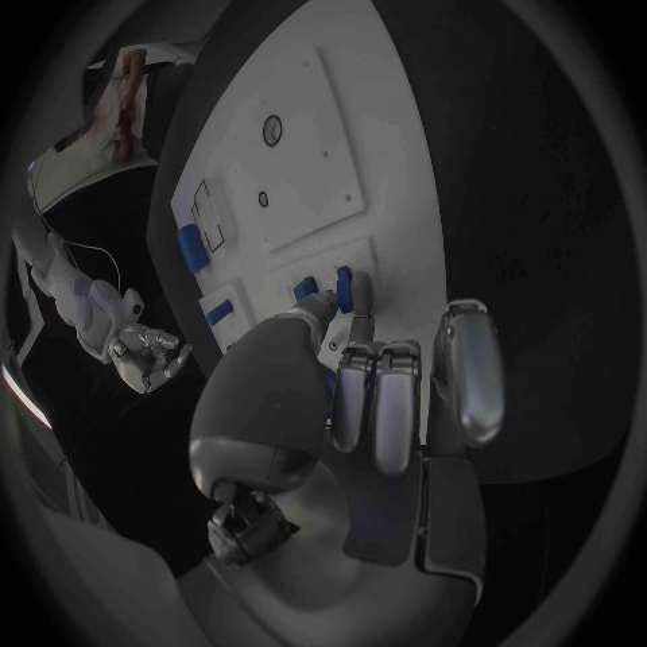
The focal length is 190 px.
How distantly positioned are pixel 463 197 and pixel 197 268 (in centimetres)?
31.8

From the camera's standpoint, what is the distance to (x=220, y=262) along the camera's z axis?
0.767 ft

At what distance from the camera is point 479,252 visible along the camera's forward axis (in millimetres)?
96

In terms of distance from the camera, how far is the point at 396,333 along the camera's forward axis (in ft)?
0.501

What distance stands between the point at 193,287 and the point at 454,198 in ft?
1.473

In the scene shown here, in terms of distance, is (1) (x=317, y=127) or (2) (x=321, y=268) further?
(2) (x=321, y=268)

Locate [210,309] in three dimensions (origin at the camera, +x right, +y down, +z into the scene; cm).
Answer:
(-20.3, -2.1, 28.2)

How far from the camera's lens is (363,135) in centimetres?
9.9

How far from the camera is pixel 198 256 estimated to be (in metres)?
0.227

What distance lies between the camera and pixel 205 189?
160mm

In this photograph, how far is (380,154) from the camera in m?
0.100

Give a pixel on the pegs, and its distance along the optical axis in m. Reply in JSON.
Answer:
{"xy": [344, 286], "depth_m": 0.132}

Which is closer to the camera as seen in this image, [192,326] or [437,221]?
[437,221]

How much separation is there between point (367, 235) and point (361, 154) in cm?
4.8

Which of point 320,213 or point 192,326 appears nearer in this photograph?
point 320,213

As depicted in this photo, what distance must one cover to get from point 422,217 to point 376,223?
0.033m

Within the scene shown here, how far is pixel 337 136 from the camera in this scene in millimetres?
99

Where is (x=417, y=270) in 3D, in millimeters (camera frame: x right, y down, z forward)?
(66, -32, 123)
